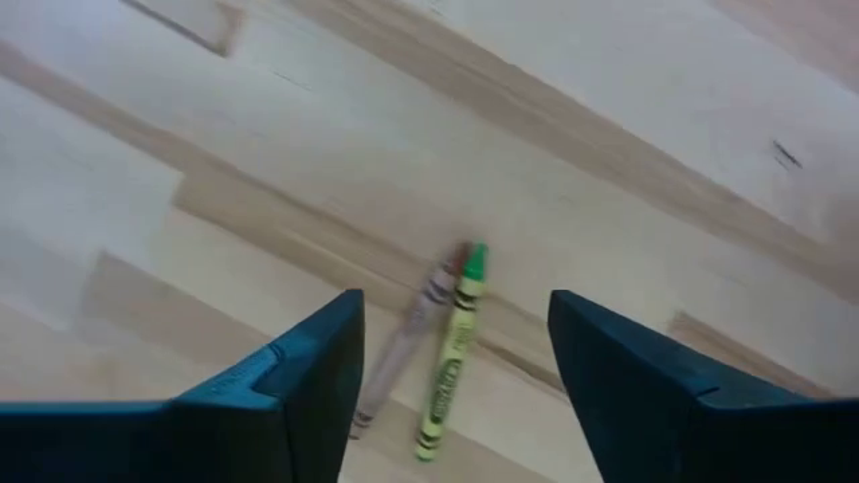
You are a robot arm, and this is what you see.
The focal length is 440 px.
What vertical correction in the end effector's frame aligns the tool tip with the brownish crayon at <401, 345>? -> 4.3 cm down
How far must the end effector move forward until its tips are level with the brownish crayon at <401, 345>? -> Around 5.1 cm
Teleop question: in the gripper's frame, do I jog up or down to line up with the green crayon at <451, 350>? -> Down
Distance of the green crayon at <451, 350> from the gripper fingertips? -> Around 6.5 cm
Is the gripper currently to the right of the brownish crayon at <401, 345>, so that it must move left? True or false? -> True
